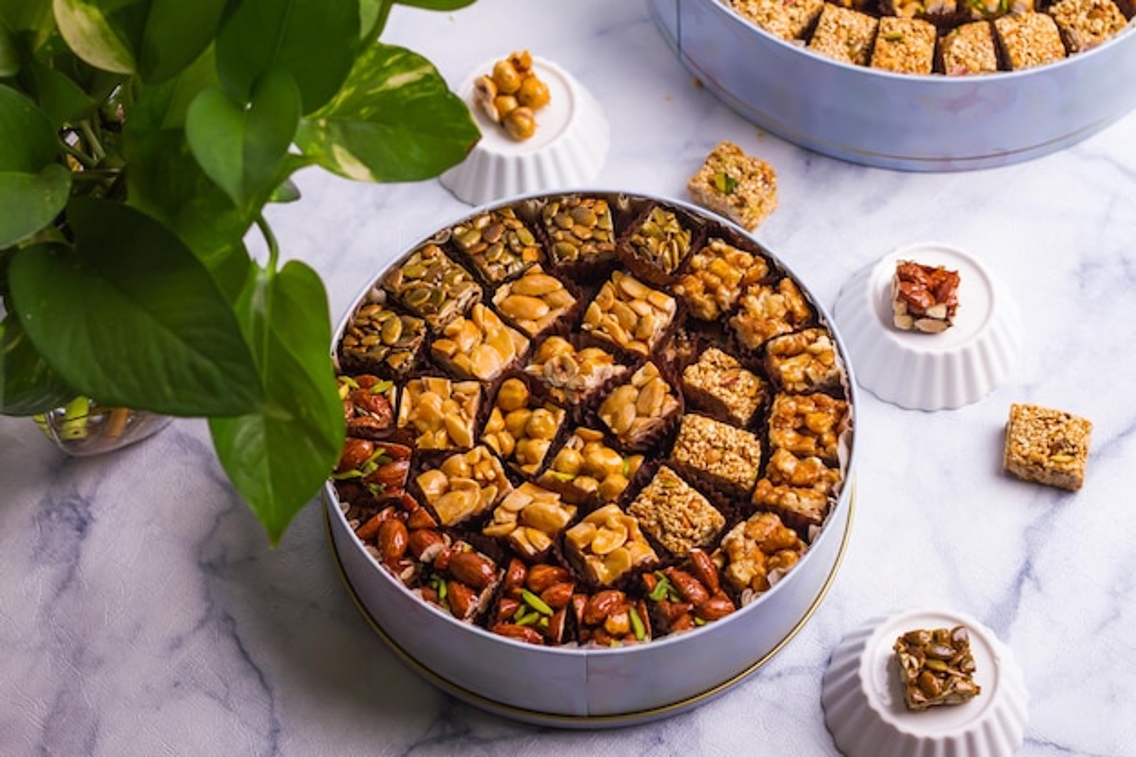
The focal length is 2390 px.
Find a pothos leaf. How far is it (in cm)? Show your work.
Location: (289, 403)
Edge pixels: (274, 541), (296, 262)
Size in pixels = sqrt((296 - 274)^2 + (541 - 262)^2) = 280 px
Actual size ≈ 9.2 cm
Depth = focal length * actual size / size in pixels = 2390 * 9.2 / 280 = 78.5 cm
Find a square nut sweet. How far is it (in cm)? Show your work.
Location: (735, 186)
Edge pixels: (703, 166), (775, 209)
Size in pixels = sqrt((775 - 703)^2 + (209 - 166)^2) = 84 px
Actual size ≈ 4.0 cm
Depth = focal length * actual size / size in pixels = 2390 * 4.0 / 84 = 113.8 cm
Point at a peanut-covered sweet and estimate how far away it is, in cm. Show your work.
Location: (608, 545)
Edge pixels: (565, 532), (657, 558)
Size in pixels = sqrt((657 - 565)^2 + (558 - 532)^2) = 96 px
Actual size ≈ 4.0 cm
Depth = focal length * actual size / size in pixels = 2390 * 4.0 / 96 = 99.6 cm
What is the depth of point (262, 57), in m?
0.771
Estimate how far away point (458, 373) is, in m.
1.038
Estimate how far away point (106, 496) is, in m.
1.085
